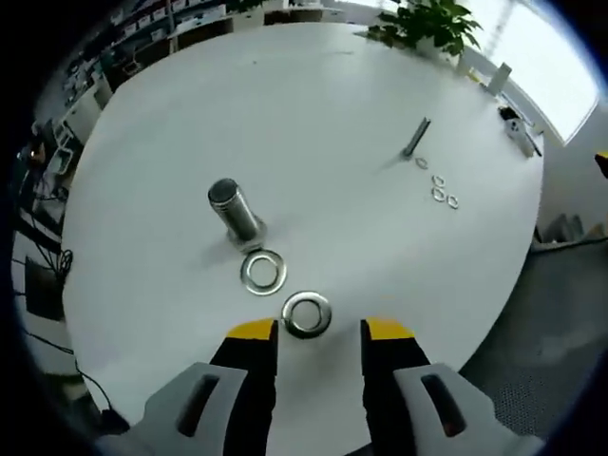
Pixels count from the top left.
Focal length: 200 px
The camera's distance to the point at (444,278) comes out to 16.0 cm.
The point at (457,250) sits 17.3 cm from the camera.
The vector from the point at (444,278) to the point at (243,187) has a length of 20.9 cm.
As the crow flies, the point at (264,264) to the point at (335,66) is 40.4 cm.
From the camera's viewpoint, the farther of the point at (264,264) and the point at (335,66) is the point at (335,66).
From the point at (343,390) to the point at (196,266) it is 15.7 cm.
Along the camera's viewing axis, the point at (343,390) is 12.0 cm out.
Along the camera's viewing axis, the point at (196,266) is 14.7 cm out.
